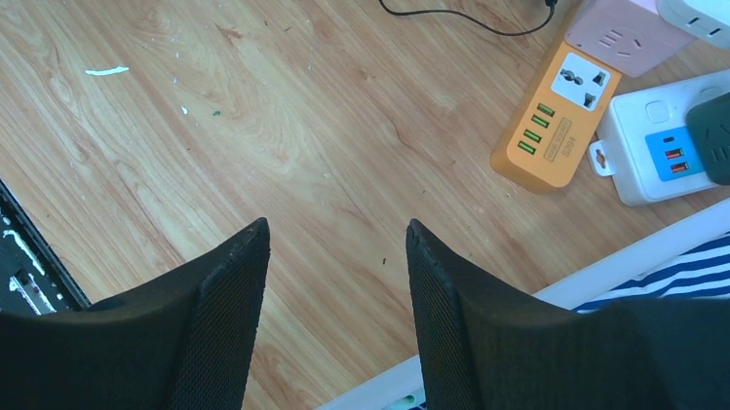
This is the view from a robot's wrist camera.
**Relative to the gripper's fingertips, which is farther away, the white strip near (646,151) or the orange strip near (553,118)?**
white strip

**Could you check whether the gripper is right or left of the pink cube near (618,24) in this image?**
left

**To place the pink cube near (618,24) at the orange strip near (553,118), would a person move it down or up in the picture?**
down

